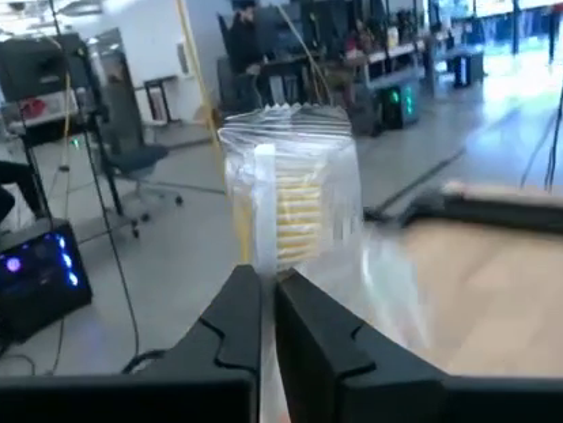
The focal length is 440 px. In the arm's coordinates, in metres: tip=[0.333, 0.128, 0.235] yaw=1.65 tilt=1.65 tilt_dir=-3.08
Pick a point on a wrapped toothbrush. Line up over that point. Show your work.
Wrapped toothbrush: at (293, 201)
Going straight down, the gripper lands at: (265, 282)
Offset right in the image ~ 0.009 m
Offset up in the image ~ -0.005 m, ignoring height (the point only appears above the landing spot because of the viewpoint)
Image right, in the arm's axes = (cos(yaw), sin(yaw)) = (cos(1.65), sin(1.65)) = (-0.079, 0.997)
Image up, in the arm's axes = (-sin(yaw), cos(yaw)) = (-0.997, -0.079)
Move = offset right * image right + offset up * image up = 0.009 * (-0.079, 0.997) + (-0.005) * (-0.997, -0.079) = (0.004, 0.009) m
Goal = tip + move = (0.333, 0.128) + (0.004, 0.009) = (0.337, 0.137) m
Distance to move = sqrt(0.004**2 + 0.009**2) = 0.010 m
Lined up to begin with (within 0.02 m)? 0.010 < 0.02, so yes
